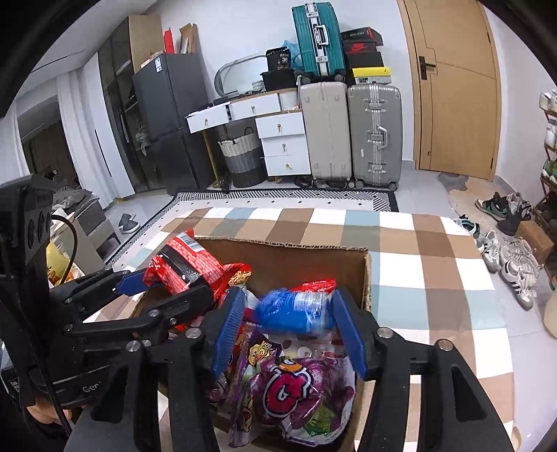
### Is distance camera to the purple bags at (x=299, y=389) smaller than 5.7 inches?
Yep.

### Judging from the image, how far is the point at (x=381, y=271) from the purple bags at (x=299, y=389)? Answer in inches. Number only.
11

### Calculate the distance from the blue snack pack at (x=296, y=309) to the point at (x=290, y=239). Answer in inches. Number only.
11

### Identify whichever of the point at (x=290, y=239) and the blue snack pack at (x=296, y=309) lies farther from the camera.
point at (x=290, y=239)

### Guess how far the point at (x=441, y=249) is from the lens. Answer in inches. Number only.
13

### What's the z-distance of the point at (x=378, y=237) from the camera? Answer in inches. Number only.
15

